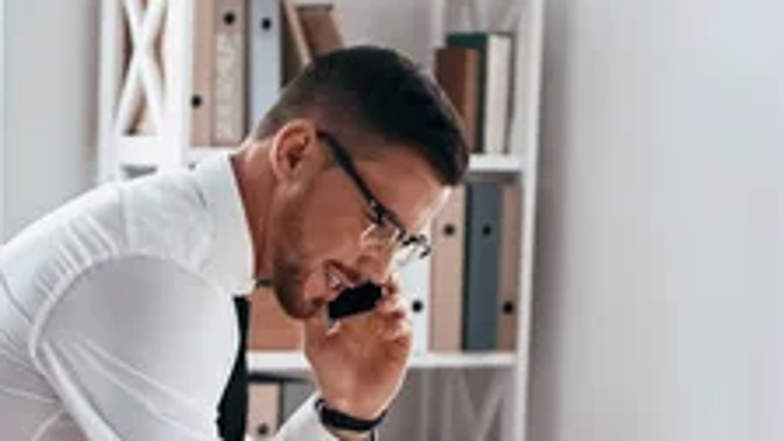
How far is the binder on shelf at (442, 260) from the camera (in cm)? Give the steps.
Opposite edges: (454, 190), (449, 354)
Real span ~ 28.0 cm
Apparent span = sqrt((454 - 449)**2 + (354 - 190)**2) = 164 px
Focal length ~ 2680 px
Depth = focal length * real span / apparent span = 2680 * 28.0 / 164 = 457.6 cm
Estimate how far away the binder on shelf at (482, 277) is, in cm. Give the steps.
Opposite edges: (485, 181), (478, 352)
Real span ~ 29.3 cm
Apparent span = sqrt((485 - 478)**2 + (352 - 181)**2) = 171 px
Depth = focal length * real span / apparent span = 2680 * 29.3 / 171 = 459.2 cm
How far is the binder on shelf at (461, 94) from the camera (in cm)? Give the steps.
Opposite edges: (472, 47), (471, 151)
Real span ~ 17.8 cm
Apparent span = sqrt((472 - 471)**2 + (151 - 47)**2) = 104 px
Depth = focal length * real span / apparent span = 2680 * 17.8 / 104 = 458.7 cm
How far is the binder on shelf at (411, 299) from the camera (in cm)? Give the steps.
Opposite edges: (415, 256), (414, 356)
Real span ~ 16.9 cm
Apparent span = sqrt((415 - 414)**2 + (356 - 256)**2) = 100 px
Depth = focal length * real span / apparent span = 2680 * 16.9 / 100 = 452.9 cm
